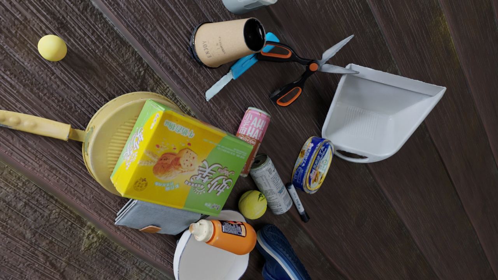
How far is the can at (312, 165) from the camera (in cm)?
91.0
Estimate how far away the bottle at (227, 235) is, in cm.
70.5
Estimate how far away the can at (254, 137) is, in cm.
78.2
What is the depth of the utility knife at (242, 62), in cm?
77.1
